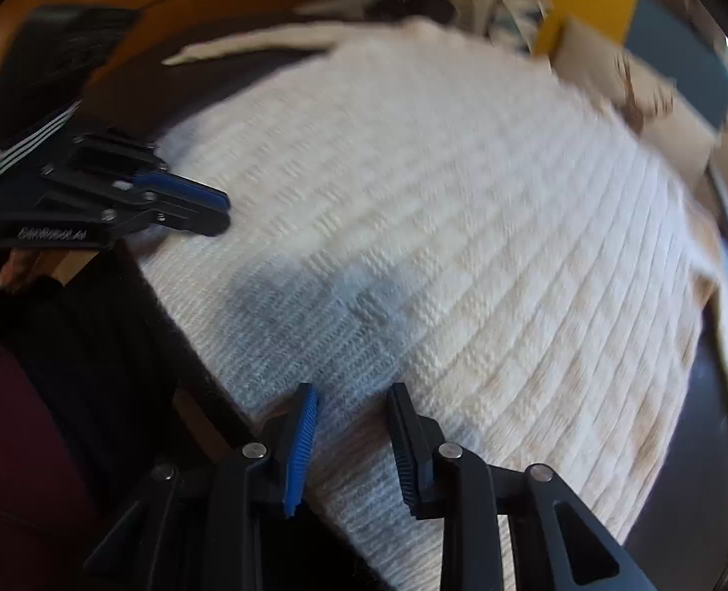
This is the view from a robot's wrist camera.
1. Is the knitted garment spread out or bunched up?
It is spread out mostly flat.
2. i need the depth for the surface at (x=389, y=458)
Give it in millimetres.
116
3. Need to know if the surface at (x=519, y=551) is further from the camera than the cream ribbed sweater seen at (x=458, y=210). Answer yes or no.
No
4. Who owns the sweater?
Can't tell from the photo.
5. Depth comparison between the surface at (x=319, y=151) and the surface at (x=432, y=78): which is farther?
surface at (x=432, y=78)
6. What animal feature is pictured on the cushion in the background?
Antlers, like a deer's.
